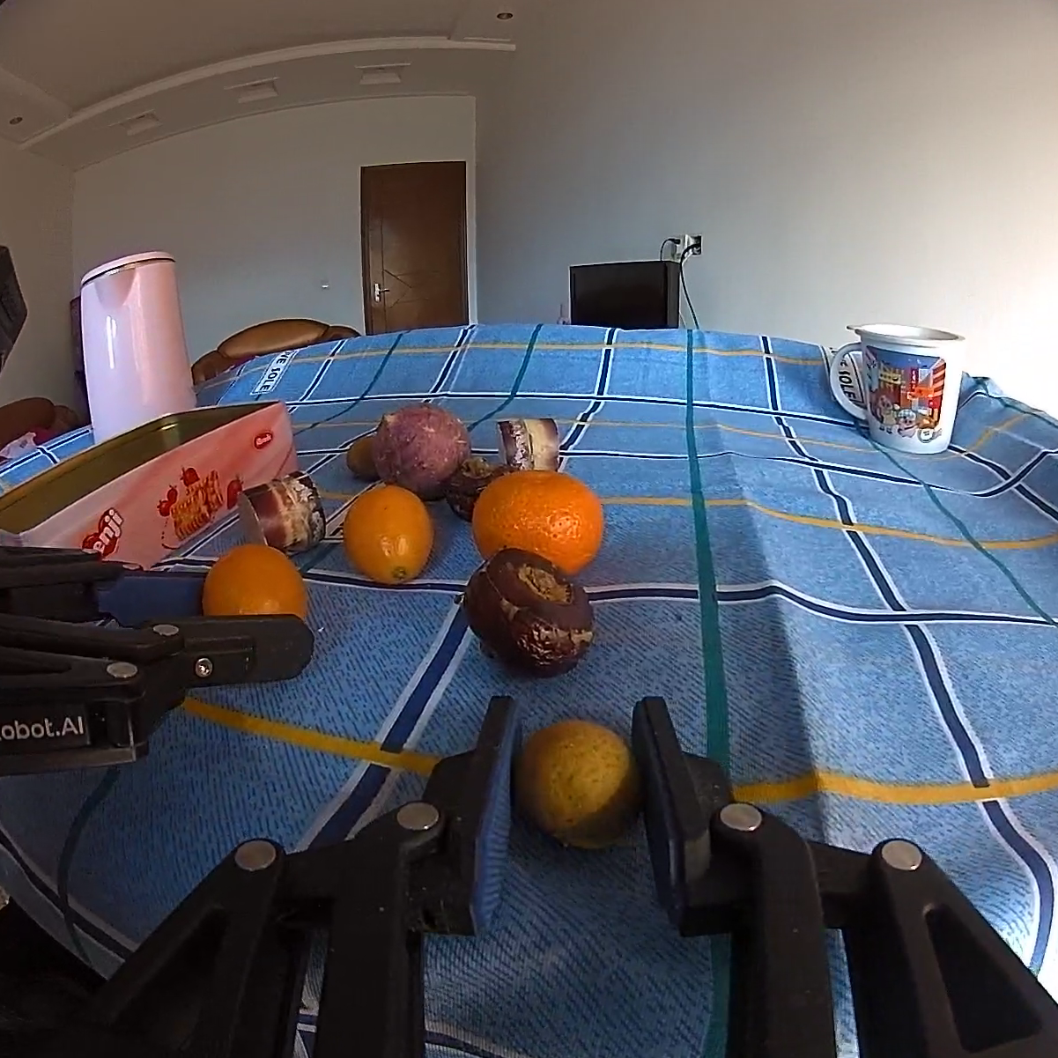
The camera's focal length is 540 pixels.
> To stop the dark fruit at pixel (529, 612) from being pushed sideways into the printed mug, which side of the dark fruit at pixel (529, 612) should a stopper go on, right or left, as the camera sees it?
Right.
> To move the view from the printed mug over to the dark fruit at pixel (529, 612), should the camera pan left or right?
Left.
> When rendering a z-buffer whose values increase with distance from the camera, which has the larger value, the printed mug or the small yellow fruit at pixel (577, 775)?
The printed mug.
